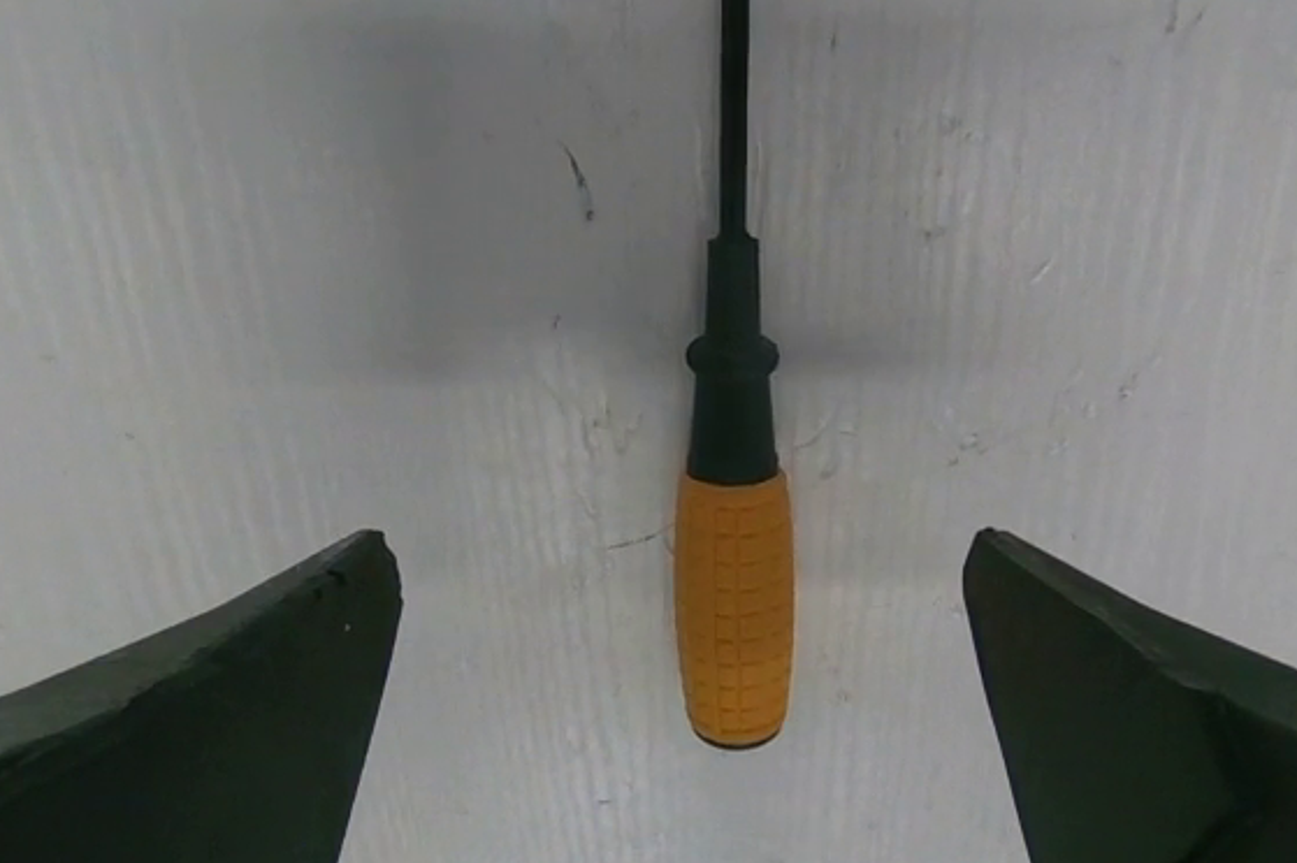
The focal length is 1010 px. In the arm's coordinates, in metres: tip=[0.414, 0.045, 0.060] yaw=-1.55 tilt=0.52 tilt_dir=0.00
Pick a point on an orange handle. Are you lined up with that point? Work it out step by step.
Orange handle: at (736, 518)
Where the gripper would land: (684, 475)
Error right in the picture ≈ 0.009 m
Error up in the picture ≈ -0.006 m
Picture right, in the arm's axes = (cos(yaw), sin(yaw)) = (cos(-1.55), sin(-1.55)) = (0.021, -1.000)
Picture up, in the arm's axes = (-sin(yaw), cos(yaw)) = (1.000, 0.021)
Move = error right * picture right + error up * picture up = 0.009 * (0.021, -1.000) + (-0.006) * (1.000, 0.021) = (-0.006, -0.009) m
Goal = tip + move = (0.414, 0.045) + (-0.006, -0.009) = (0.408, 0.036) m
Length of the move = sqrt((-0.006)^2 + (-0.009)^2) = 0.011 m
Lined up (within 0.02 m)? 0.011 < 0.02, so yes
